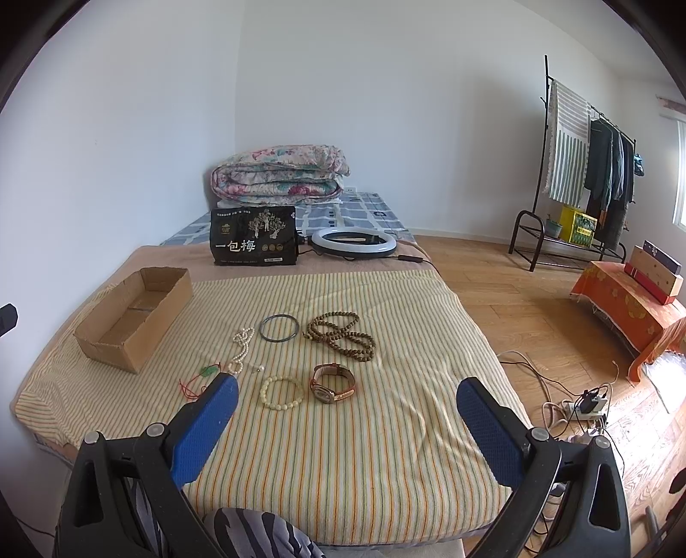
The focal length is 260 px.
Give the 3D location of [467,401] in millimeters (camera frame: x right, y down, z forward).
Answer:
(49, 41, 91)

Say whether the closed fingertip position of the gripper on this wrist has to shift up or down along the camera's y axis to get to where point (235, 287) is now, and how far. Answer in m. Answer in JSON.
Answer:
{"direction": "up", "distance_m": 0.060}

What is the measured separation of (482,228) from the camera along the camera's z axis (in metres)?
1.931

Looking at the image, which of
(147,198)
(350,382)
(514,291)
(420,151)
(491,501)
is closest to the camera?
(491,501)

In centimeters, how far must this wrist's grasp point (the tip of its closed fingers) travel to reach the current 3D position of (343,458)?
19.0

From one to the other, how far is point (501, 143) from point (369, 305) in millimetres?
1987

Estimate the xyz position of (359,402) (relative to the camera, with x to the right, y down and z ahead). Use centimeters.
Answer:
(1.9, 13.4, 32.2)

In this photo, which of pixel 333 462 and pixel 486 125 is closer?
pixel 333 462

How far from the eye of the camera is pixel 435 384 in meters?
0.345

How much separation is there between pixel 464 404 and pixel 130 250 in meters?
1.023

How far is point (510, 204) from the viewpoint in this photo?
1.800m

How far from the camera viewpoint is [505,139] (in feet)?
4.950

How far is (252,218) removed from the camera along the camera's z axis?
62.2 cm

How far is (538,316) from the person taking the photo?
1066 millimetres

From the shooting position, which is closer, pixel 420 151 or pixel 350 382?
pixel 350 382

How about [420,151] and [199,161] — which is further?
[420,151]

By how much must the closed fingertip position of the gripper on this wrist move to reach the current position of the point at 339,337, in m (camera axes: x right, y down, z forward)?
(-0.009, 0.026, 0.286)

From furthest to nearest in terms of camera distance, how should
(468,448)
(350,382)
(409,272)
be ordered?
1. (409,272)
2. (350,382)
3. (468,448)

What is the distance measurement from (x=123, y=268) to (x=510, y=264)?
7.051 feet

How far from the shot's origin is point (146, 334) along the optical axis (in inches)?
13.43

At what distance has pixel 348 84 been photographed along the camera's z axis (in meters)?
1.345

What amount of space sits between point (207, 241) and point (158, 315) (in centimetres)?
52.6

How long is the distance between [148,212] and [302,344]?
2.862ft

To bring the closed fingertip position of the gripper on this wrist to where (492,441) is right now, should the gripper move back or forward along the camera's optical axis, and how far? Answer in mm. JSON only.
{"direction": "back", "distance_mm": 60}

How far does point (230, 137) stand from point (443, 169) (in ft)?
5.004

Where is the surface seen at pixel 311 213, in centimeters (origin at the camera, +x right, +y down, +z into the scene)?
(-15.3, -39.5, 118.3)

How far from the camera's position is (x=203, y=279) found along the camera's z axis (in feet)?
1.922
